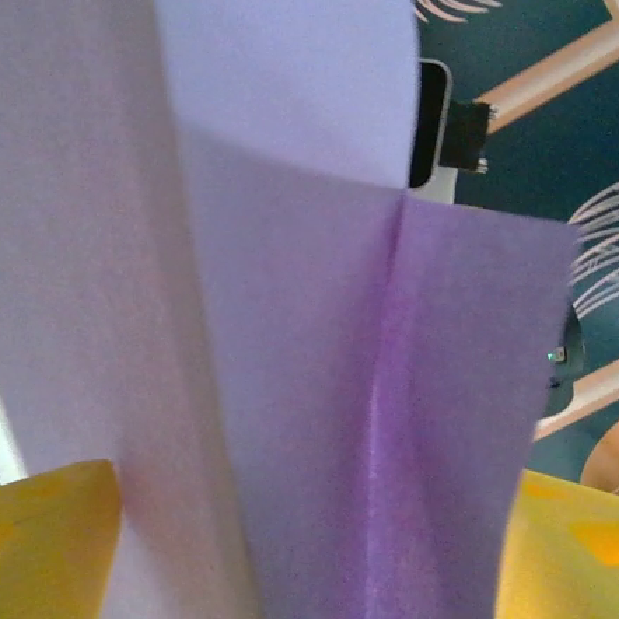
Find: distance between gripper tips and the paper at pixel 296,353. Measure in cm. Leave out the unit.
3.0
